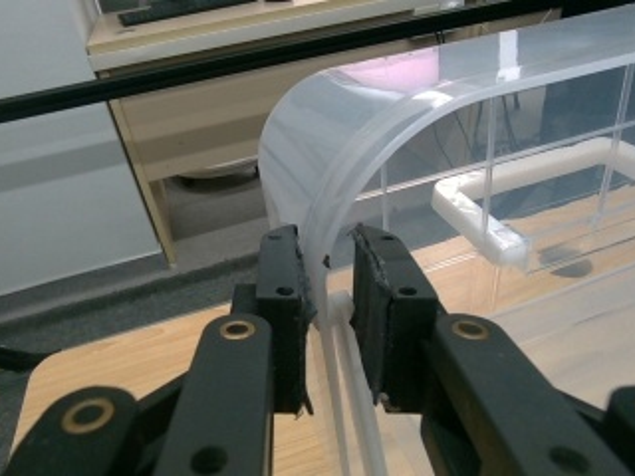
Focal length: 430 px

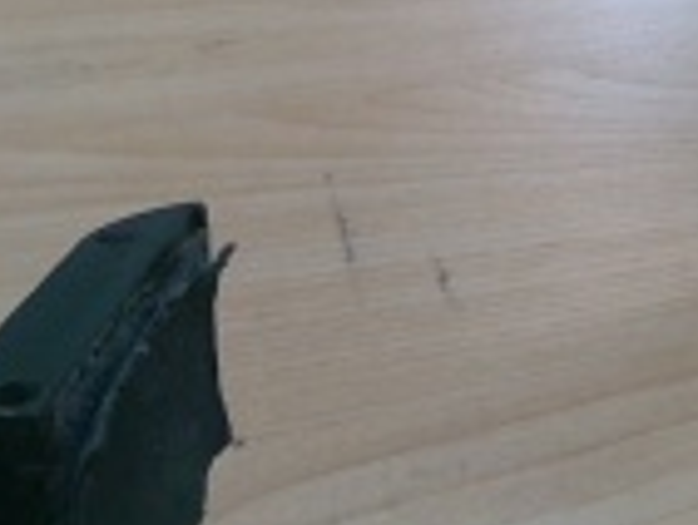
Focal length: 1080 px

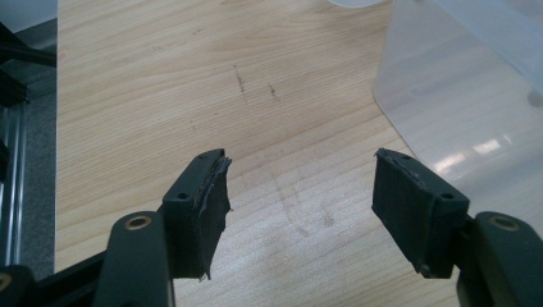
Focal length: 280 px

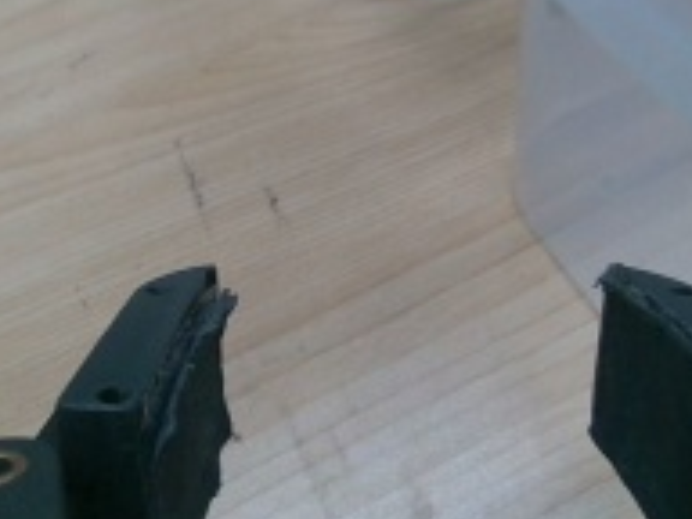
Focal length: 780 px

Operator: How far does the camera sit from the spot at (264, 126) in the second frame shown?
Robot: 28.9 cm
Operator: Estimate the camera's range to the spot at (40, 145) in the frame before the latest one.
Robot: 99.2 cm
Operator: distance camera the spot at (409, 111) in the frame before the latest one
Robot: 15.9 cm
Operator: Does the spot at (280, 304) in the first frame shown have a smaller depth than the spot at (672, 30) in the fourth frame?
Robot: yes
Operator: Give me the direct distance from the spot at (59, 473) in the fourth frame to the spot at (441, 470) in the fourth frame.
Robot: 13.7 cm
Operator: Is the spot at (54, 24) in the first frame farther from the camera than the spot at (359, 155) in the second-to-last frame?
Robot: yes
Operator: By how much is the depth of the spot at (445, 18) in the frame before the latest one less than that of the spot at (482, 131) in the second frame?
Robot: 18.5 cm
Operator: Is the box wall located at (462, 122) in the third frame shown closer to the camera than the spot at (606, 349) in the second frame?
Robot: yes
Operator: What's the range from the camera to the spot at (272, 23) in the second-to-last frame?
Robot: 23.7 cm
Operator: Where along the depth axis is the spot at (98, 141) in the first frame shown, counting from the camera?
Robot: 117.8 cm
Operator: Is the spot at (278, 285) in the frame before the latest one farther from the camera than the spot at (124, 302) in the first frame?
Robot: no
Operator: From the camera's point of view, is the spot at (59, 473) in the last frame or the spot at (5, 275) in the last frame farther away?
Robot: the spot at (5, 275) in the last frame
